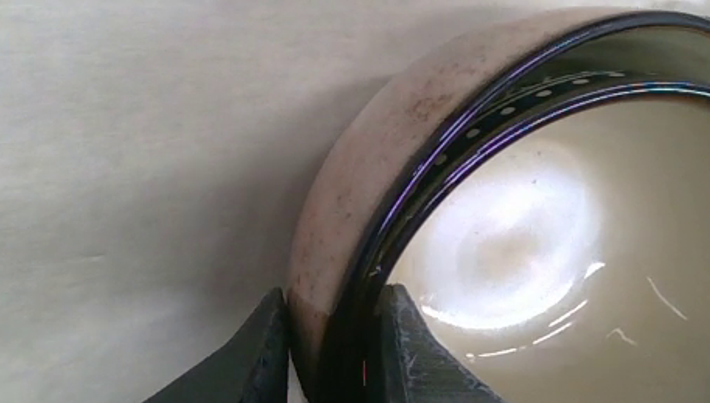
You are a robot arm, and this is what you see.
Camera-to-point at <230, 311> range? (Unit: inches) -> 7.0 in
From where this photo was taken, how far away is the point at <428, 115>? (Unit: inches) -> 5.2 in
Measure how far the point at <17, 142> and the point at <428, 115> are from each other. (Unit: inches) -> 3.3 in
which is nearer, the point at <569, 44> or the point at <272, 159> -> the point at <569, 44>
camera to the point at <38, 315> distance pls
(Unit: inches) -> 6.0 in
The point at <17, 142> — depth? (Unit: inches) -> 5.5 in
